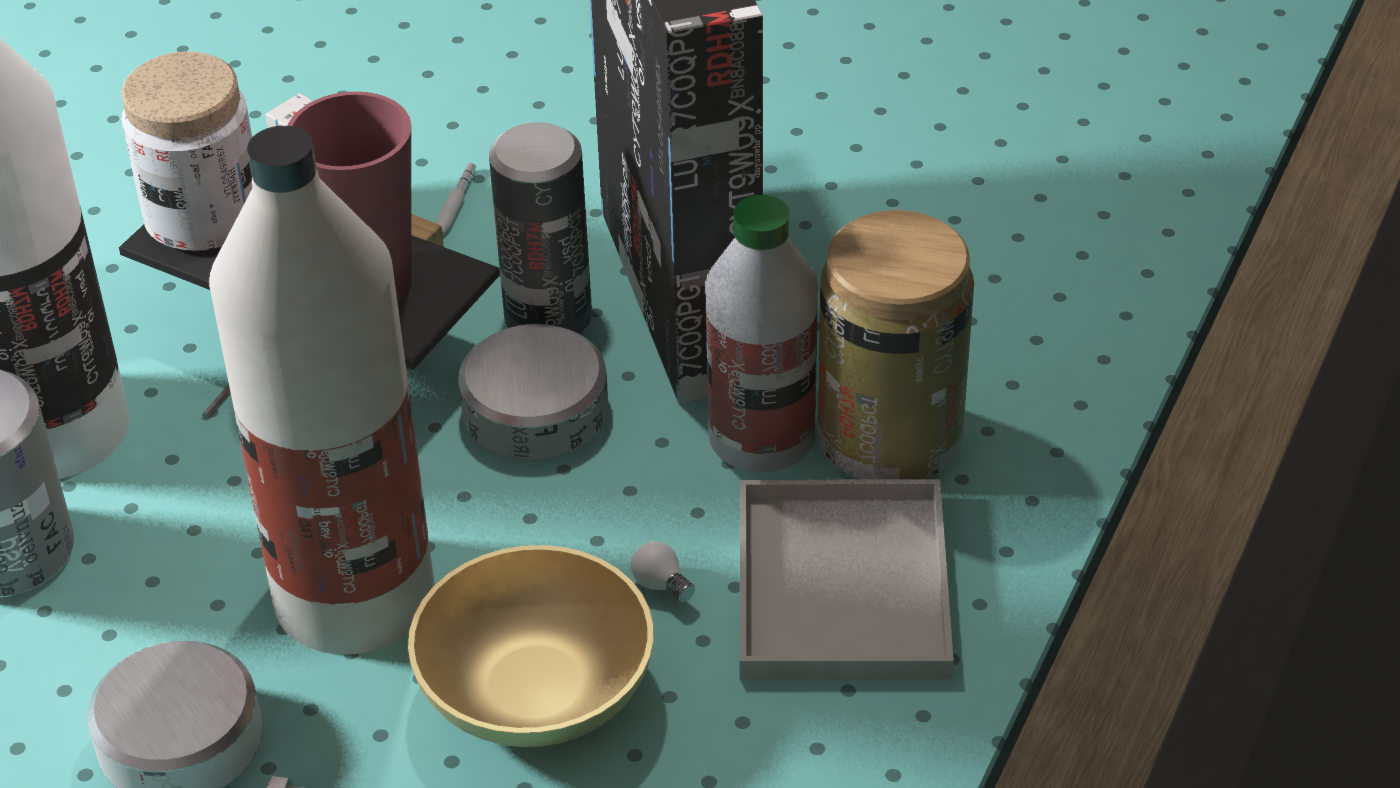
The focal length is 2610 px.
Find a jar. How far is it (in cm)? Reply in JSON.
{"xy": [188, 148], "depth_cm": 147.2}
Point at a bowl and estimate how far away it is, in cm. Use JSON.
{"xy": [531, 645], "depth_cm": 138.8}
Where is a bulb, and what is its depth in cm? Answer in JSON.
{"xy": [660, 570], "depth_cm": 140.2}
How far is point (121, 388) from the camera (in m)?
1.503
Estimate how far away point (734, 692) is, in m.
1.368
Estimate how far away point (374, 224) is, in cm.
144.2
